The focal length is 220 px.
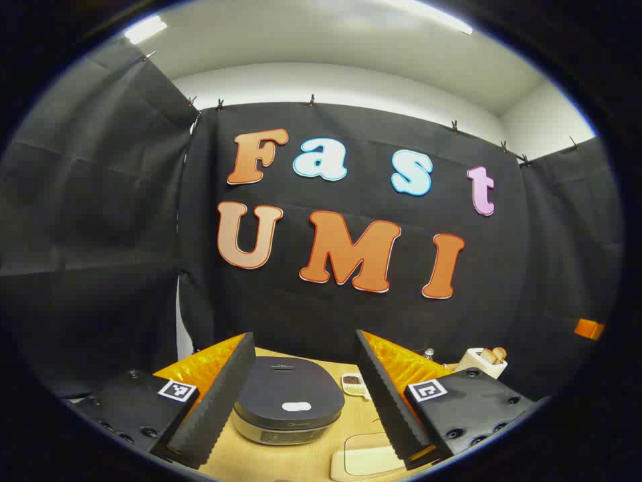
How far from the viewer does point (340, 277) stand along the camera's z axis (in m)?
0.828

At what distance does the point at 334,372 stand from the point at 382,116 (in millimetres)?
1301

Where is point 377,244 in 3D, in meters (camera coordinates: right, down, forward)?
(0.222, 0.016, 0.818)

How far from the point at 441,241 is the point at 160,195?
1.277 metres

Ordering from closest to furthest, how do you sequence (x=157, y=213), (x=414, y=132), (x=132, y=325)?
(x=132, y=325) < (x=157, y=213) < (x=414, y=132)

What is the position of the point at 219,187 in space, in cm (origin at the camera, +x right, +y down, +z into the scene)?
(-48.2, -29.4, 91.6)

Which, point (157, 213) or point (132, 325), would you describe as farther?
point (157, 213)

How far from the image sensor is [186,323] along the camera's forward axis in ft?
3.026

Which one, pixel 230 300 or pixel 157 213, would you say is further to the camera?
pixel 230 300

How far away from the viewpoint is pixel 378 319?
81.8 centimetres

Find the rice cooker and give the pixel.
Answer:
(287, 405)

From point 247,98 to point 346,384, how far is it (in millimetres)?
1616

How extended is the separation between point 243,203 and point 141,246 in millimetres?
515

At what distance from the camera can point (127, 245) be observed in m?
0.584

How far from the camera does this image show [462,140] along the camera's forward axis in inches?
32.12

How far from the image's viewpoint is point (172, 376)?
66 mm

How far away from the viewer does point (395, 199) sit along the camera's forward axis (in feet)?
2.719

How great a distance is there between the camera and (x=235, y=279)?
0.908 meters

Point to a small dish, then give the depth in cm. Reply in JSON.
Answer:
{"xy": [352, 383], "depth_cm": 60.1}
